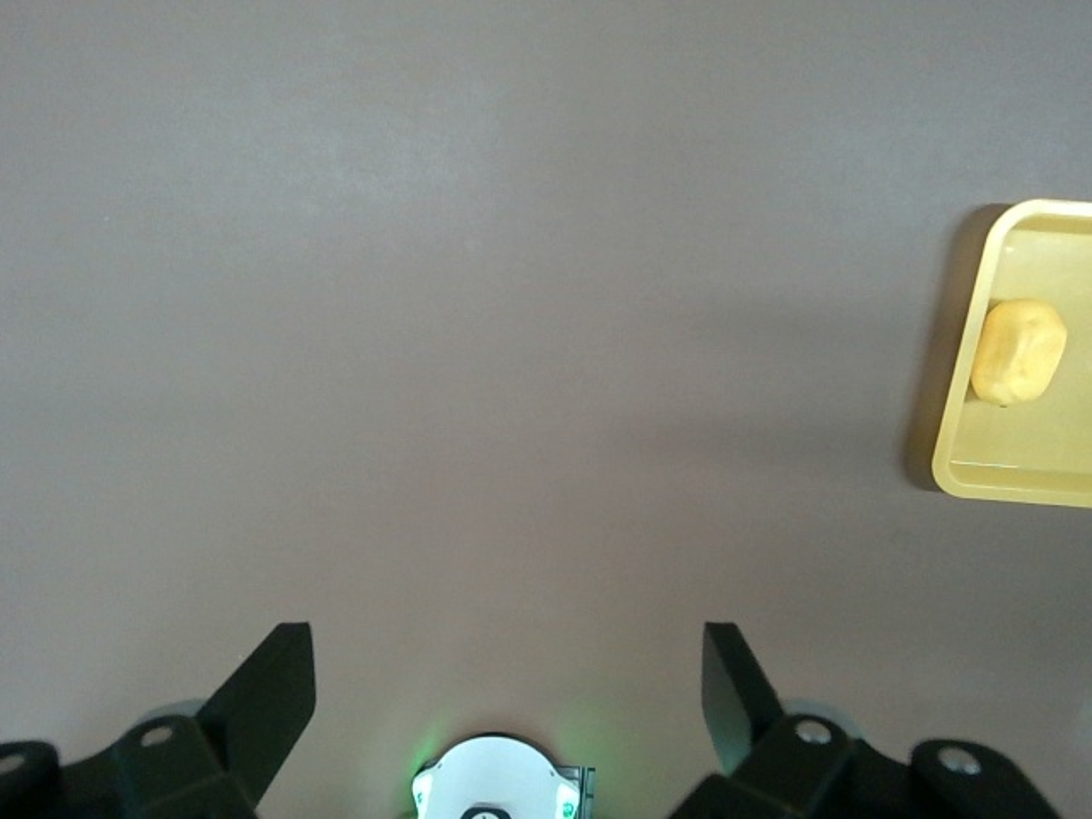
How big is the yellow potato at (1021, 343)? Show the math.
Physical size ≈ 9.2 cm
Edges: (1004, 405), (1034, 300)
Apparent size = √((1034 − 1004)² + (405 − 300)²) = 109 px
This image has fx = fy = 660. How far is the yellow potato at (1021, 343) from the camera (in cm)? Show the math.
Depth = focal length × physical size ÷ apparent size = 660 × 9.2 ÷ 109 = 55.7 cm
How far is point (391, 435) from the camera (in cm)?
63.9
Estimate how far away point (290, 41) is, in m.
0.55
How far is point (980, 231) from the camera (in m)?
0.56
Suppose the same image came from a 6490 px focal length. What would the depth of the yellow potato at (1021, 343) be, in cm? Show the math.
Depth = focal length × physical size ÷ apparent size = 6490 × 9.2 ÷ 109 = 547.8 cm
